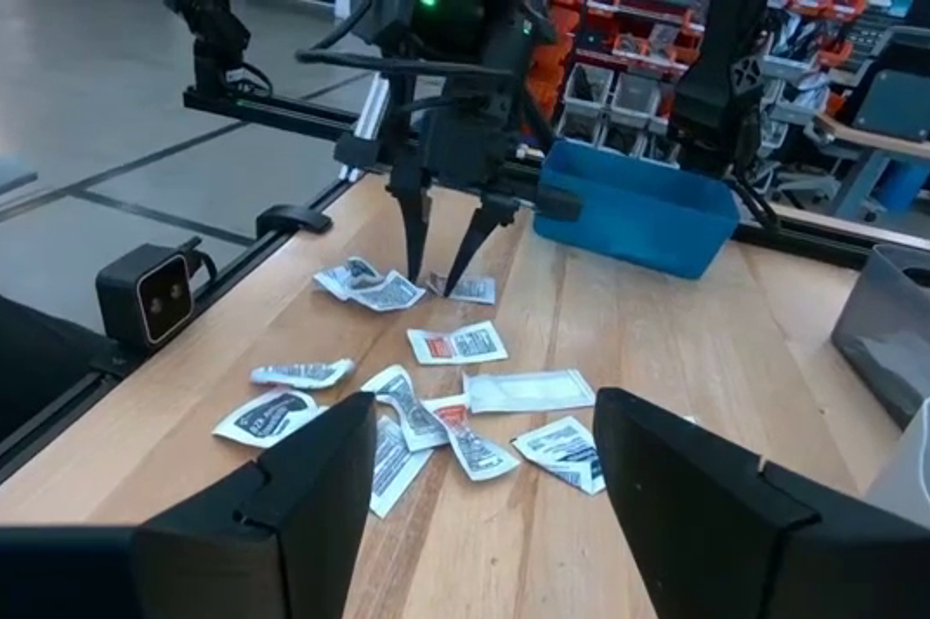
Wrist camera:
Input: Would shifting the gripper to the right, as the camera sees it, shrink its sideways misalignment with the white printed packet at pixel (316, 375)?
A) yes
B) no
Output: B) no
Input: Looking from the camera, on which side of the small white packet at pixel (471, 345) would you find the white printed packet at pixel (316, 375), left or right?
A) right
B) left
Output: B) left
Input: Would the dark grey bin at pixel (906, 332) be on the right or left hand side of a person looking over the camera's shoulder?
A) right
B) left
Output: A) right
